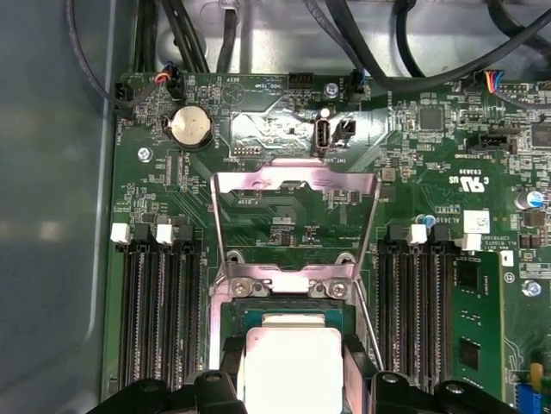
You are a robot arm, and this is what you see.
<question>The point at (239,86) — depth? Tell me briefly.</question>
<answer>Measured from the camera, the point at (239,86) is 18 centimeters away.</answer>
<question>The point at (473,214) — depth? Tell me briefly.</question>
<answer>Measured from the camera, the point at (473,214) is 17 centimeters away.</answer>
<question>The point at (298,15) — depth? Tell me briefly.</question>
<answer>Measured from the camera, the point at (298,15) is 19 centimeters away.</answer>
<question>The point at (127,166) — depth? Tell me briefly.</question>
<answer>Measured from the camera, the point at (127,166) is 17 centimeters away.</answer>
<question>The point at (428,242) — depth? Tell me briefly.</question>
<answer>Measured from the camera, the point at (428,242) is 16 centimeters away.</answer>
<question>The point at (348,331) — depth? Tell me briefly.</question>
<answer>Measured from the camera, the point at (348,331) is 16 centimeters away.</answer>
